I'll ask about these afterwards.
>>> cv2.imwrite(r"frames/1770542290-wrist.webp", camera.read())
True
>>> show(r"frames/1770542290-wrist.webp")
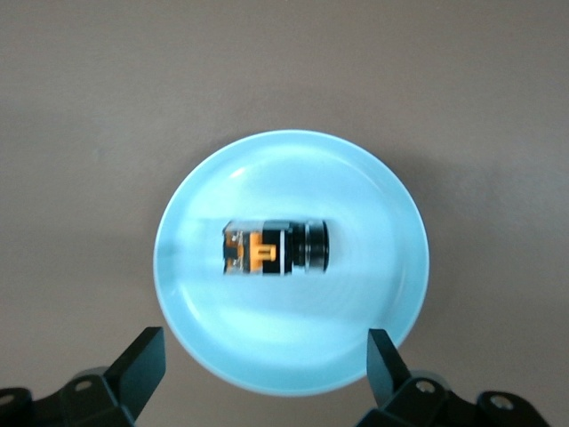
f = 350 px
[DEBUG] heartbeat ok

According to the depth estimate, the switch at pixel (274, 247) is 8.4 in from the camera.
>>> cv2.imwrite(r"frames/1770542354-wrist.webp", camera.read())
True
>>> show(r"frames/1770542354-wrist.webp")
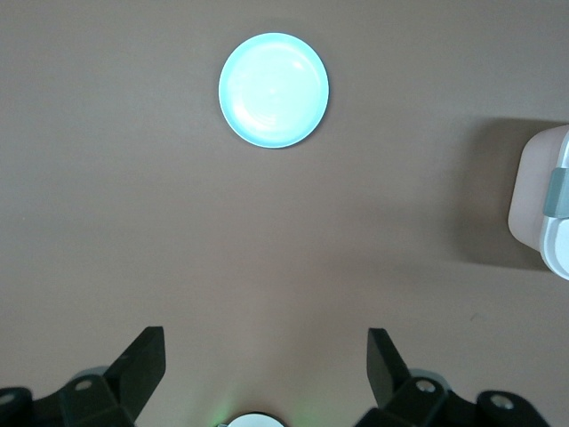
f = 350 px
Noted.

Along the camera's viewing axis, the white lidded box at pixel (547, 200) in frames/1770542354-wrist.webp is 18.0 in out.
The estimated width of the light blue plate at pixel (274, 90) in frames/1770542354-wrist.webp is 7.4 in.
